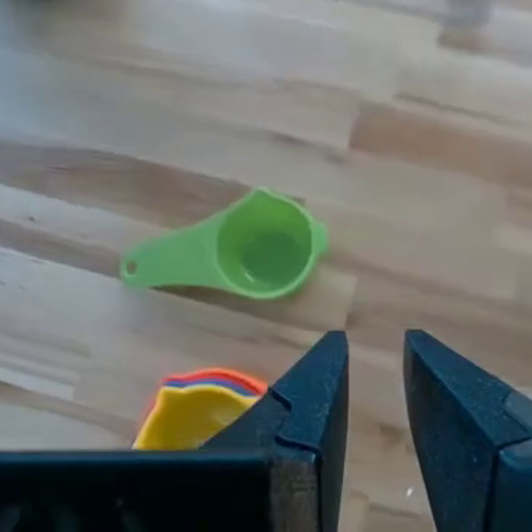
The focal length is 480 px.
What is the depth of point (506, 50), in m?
0.349
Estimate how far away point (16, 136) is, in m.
0.362
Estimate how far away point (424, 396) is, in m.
0.091
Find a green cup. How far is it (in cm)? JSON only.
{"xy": [246, 253], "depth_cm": 32.8}
